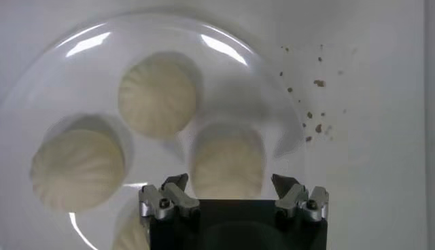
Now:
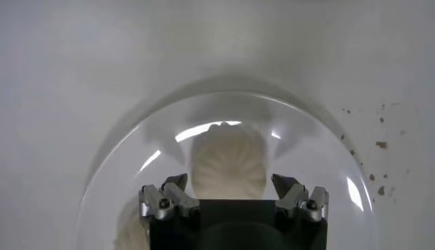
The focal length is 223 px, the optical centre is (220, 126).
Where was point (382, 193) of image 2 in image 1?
[319, 130]
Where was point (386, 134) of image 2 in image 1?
[324, 73]
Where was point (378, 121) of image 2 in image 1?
[317, 60]
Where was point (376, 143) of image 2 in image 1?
[314, 82]
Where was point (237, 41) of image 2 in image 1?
out of view
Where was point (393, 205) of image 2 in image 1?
[330, 143]
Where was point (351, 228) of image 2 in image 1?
[285, 161]
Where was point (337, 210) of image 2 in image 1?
[272, 143]
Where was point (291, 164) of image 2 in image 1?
[226, 95]
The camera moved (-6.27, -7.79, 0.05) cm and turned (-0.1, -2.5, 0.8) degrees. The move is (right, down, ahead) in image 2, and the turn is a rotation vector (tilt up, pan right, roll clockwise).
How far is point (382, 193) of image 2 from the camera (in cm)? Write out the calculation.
Match in image 1: (319, 130)
Lens distortion: small
Without the rotation = (319, 130) rotated by (0.1, 2.5, -0.8) degrees = (331, 128)
Shift in y = 128 - 193 = -65 px
Pixels from centre = 128 - 126 = 2 px
Depth = (focal length × move down - pixels from centre × move ahead) / shift = (223 × (-7.79) - 2 × 0.05) / (-65) = (-1737.17 - 0.1) / (-65) = -1737.27 / (-65) = 26.7 cm
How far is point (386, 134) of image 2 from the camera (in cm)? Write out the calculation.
Match in image 1: (324, 73)
Lens distortion: small
Without the rotation = (324, 73) rotated by (0.1, 2.5, -0.8) degrees = (335, 70)
Shift in y = 70 - 134 = -64 px
Pixels from centre = 70 - 126 = -56 px
Depth = (focal length × move down - pixels from centre × move ahead) / shift = (223 × (-7.79) - (-56) × 0.05) / (-64) = (-1737.17 - (-2.8)) / (-64) = -1734.37 / (-64) = 27.1 cm
